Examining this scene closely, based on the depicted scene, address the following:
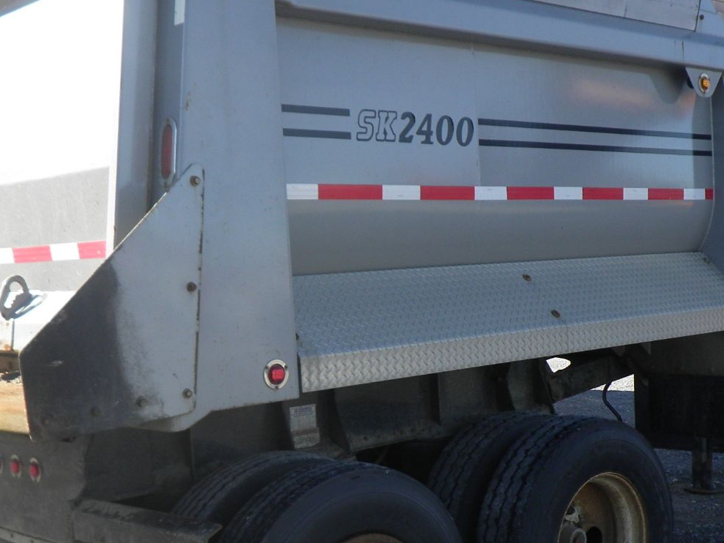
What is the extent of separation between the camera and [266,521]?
126 inches

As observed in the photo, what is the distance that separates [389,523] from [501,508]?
75cm

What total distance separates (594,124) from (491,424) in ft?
4.58

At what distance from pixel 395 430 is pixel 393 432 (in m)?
0.02

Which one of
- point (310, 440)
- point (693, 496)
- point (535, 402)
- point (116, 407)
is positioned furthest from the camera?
point (693, 496)

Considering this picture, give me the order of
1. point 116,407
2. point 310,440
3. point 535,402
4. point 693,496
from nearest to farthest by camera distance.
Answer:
point 116,407 < point 310,440 < point 535,402 < point 693,496

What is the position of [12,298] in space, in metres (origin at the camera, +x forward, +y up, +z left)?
(3.84, -0.10, 1.21)

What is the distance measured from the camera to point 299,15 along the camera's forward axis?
3.65 m

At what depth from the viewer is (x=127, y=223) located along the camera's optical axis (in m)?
3.34

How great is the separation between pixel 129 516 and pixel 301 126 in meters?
1.38

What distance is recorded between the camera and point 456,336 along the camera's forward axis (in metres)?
3.88

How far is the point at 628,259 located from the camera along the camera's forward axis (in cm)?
484

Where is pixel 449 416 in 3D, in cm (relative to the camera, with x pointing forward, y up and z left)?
(438, -61, -37)

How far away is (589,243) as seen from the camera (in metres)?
4.63

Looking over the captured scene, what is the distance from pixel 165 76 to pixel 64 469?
4.20 ft

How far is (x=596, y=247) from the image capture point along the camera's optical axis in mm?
4680

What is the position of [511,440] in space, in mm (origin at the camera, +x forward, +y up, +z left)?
(4234, -690, -606)

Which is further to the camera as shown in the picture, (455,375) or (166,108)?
(455,375)

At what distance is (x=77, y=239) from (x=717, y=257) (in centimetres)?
317

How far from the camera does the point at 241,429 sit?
3770mm

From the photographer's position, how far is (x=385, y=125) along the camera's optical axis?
12.6 ft

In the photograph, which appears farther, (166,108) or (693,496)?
(693,496)
